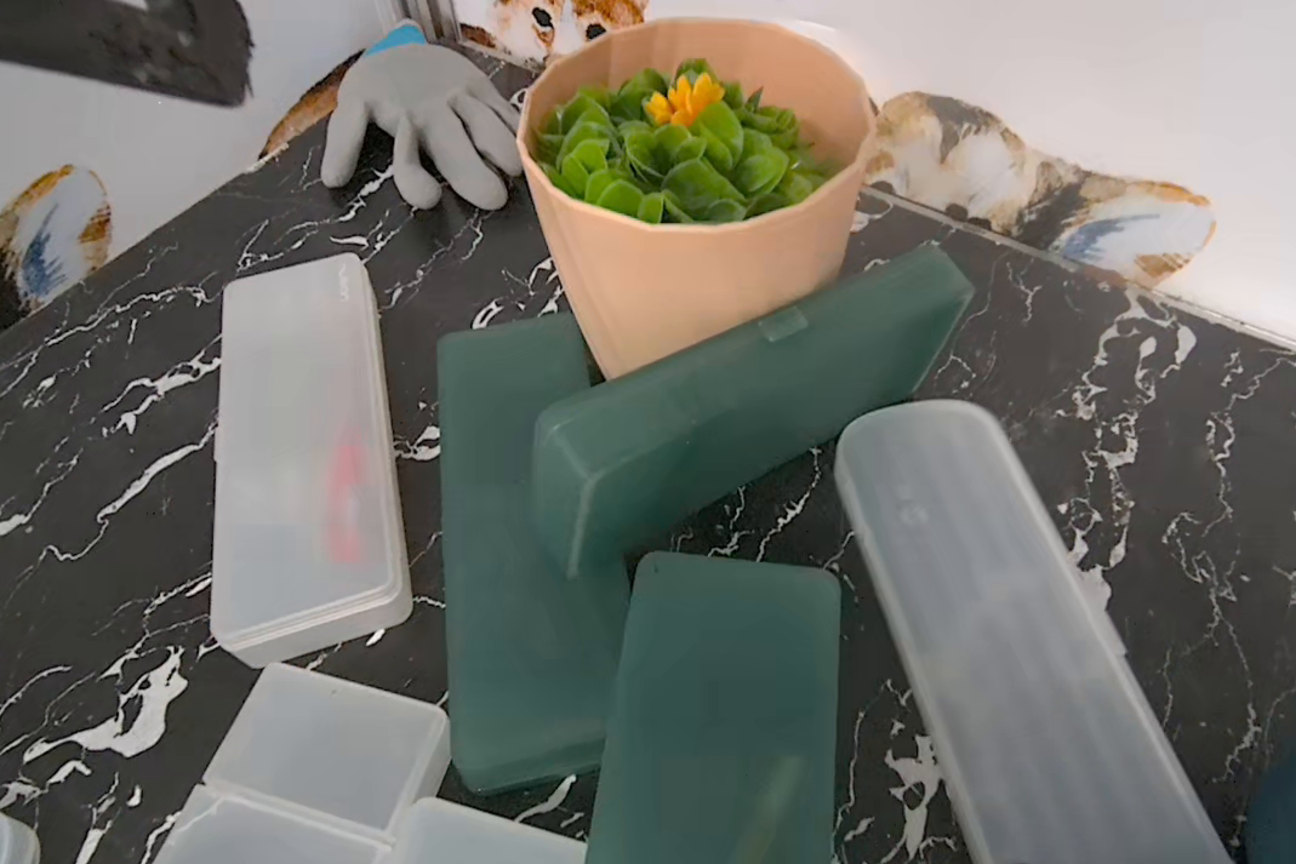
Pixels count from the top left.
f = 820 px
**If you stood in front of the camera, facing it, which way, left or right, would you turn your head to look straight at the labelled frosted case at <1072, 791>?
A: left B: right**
A

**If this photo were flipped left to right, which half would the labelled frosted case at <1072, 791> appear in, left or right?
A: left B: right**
A

